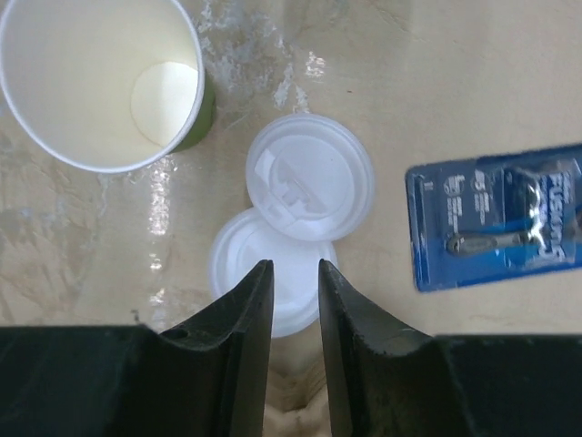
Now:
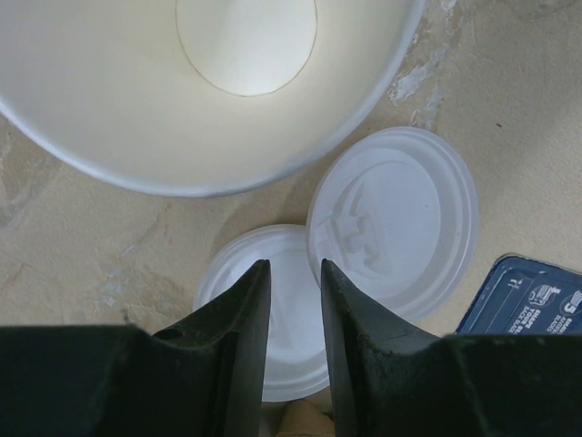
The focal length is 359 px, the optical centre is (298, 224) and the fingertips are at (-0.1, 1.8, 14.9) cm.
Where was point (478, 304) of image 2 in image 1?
[412, 211]
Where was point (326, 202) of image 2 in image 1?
[260, 186]
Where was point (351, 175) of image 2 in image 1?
[269, 161]
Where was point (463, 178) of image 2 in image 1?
[345, 134]
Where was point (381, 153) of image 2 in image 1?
[282, 140]
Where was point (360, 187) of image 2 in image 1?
[278, 164]
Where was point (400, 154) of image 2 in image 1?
[295, 136]
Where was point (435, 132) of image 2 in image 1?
[311, 113]
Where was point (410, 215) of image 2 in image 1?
[324, 169]
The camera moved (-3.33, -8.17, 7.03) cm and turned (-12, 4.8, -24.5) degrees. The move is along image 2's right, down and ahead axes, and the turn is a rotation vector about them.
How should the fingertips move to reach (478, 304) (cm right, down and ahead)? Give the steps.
In image 1: (412, 211)
Lens distortion: small
Without the rotation = (412, 211) rotated by (12, -4.8, 24.5) degrees = (393, 180)
Parallax in y = 180 - 304 = -124 px
Pixels from centre = 180 - 224 = -44 px
Depth = (focal length * move down - pixels from centre * move ahead) / parallax = (359 * (-8.17) - (-44) * 7.03) / (-124) = (-2933.03 - (-309.32)) / (-124) = -2623.71 / (-124) = 21.2 cm
Right of the camera: about 10.8 cm
Down from the camera: about 4.8 cm
Offset = (right, down, depth) - fingertips = (10.8, 4.8, 21.2) - (-0.1, 1.8, 14.9) = (10.9, 3.0, 6.3) cm
Would the fingertips close on that exact spot? no
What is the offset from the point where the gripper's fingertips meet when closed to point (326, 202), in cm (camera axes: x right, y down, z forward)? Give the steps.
In image 1: (260, 186)
Lens distortion: small
Without the rotation = (260, 186) rotated by (12, -4.8, 24.5) degrees = (264, 89)
Parallax in y = 89 - 202 = -113 px
Pixels from centre = 89 - 224 = -135 px
Depth = (focal length * move down - pixels from centre * move ahead) / parallax = (359 * (-8.17) - (-135) * 7.03) / (-113) = (-2933.03 - (-949.05)) / (-113) = -1983.98 / (-113) = 17.6 cm
Right of the camera = (x - centre x) * depth / focal length = (326 - 298) * 17.6 / 359 = 1.4 cm
Down from the camera = (y - centre y) * depth / focal length = (202 - 224) * 17.6 / 359 = -1.1 cm
Offset = (right, down, depth) - fingertips = (1.4, -1.1, 17.6) - (-0.1, 1.8, 14.9) = (1.5, -2.9, 2.7) cm
Would the fingertips close on that exact spot? no
